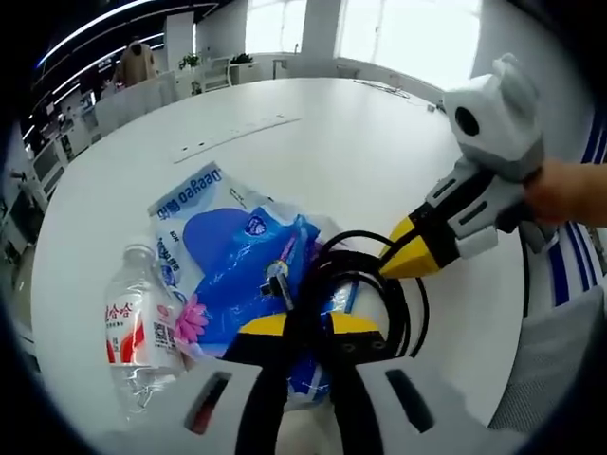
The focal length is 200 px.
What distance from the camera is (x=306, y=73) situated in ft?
4.074

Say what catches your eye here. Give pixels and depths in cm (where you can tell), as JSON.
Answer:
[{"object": "blue plastic package", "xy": [232, 251], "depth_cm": 14.3}, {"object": "clear water bottle", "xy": [137, 327]}, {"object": "round white table", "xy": [379, 152], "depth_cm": 34.8}, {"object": "coiled black cable", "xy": [365, 270]}]

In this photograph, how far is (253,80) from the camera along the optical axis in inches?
99.19

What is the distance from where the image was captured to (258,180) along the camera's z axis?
0.829 ft

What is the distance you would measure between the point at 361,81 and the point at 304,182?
1.547 metres

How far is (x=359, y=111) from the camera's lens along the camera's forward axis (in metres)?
0.533

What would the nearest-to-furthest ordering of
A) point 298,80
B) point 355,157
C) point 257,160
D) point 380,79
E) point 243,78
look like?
point 257,160, point 355,157, point 298,80, point 380,79, point 243,78

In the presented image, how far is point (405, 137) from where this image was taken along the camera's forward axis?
432 millimetres

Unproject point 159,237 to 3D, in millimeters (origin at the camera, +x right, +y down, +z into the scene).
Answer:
(-156, 12, 166)

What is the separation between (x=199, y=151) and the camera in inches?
11.68

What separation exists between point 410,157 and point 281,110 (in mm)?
338

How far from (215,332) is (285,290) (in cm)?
5.6

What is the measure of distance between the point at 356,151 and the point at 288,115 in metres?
0.216

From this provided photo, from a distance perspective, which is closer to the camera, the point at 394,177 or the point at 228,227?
the point at 228,227

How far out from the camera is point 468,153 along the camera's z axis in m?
0.122

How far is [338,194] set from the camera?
0.248m

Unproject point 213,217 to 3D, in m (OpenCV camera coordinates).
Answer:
(-0.097, -0.008, 0.188)

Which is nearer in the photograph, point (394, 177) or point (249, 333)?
point (249, 333)
